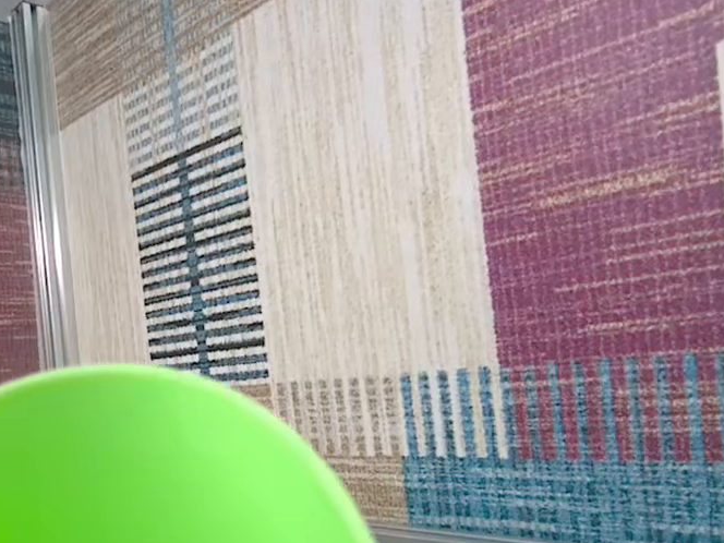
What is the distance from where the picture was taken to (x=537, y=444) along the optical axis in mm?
556

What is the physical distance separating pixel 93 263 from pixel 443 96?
1.401 ft

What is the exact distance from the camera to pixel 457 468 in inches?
23.04

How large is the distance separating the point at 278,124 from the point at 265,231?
8.4 cm

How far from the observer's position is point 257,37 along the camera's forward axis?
2.212 feet

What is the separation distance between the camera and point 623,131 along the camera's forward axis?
0.530m

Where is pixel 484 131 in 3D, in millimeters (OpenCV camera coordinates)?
(72, -84, 572)

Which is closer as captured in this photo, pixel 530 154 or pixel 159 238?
pixel 530 154

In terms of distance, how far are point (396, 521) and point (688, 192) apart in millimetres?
285

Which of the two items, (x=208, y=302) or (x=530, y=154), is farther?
(x=208, y=302)

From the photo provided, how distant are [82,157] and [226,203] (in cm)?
23.2

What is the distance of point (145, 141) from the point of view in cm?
75.8

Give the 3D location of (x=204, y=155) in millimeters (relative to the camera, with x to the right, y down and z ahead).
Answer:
(-151, -103, 711)

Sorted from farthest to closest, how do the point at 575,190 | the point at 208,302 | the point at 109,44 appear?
the point at 109,44
the point at 208,302
the point at 575,190

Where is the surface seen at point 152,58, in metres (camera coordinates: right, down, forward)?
(-0.212, -0.201, 0.751)

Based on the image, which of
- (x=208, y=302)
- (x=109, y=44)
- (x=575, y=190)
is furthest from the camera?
(x=109, y=44)

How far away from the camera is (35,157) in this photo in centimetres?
84.1

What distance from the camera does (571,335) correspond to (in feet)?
1.787

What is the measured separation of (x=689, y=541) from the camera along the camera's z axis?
513 mm

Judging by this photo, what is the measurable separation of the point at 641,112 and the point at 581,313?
4.48 inches

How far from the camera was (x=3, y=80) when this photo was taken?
83.5 centimetres

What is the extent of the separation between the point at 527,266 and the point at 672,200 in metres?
0.085
